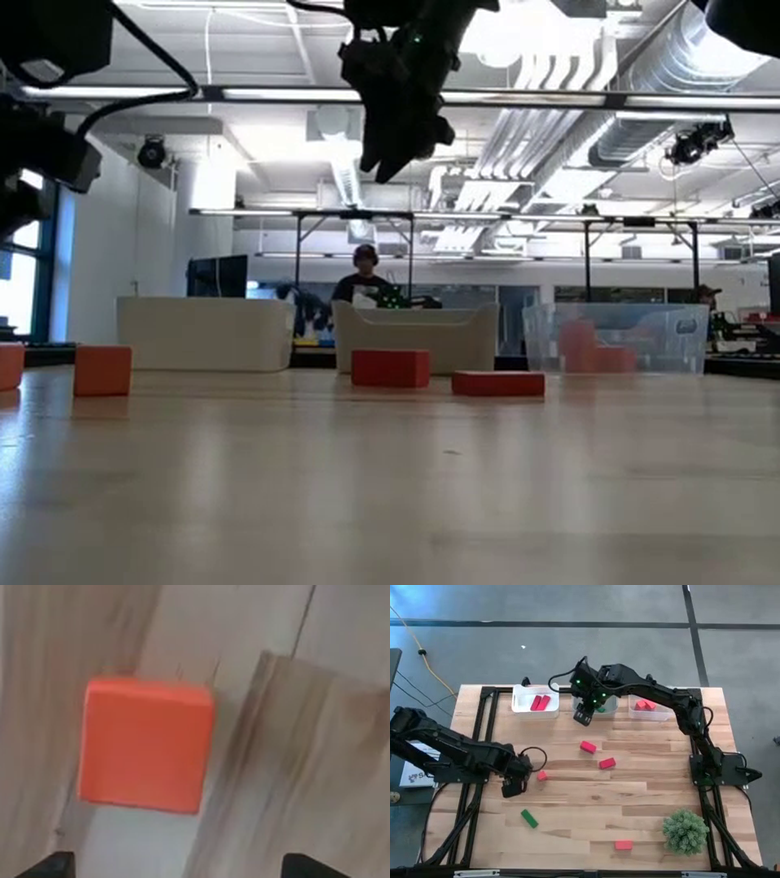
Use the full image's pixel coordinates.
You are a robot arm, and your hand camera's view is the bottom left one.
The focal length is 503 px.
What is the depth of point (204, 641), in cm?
13.8
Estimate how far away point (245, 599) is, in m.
0.13
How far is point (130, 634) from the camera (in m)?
0.14
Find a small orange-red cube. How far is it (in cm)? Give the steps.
Location: (144, 742)
Endpoints: (82, 737), (209, 752)
Apparent size = sqrt((209 - 82)**2 + (752 - 737)**2) = 128 px
Actual size ~ 3.0 cm
Distance from the camera = focal length * actual size / apparent size = 503 * 3.0 / 128 = 11.8 cm
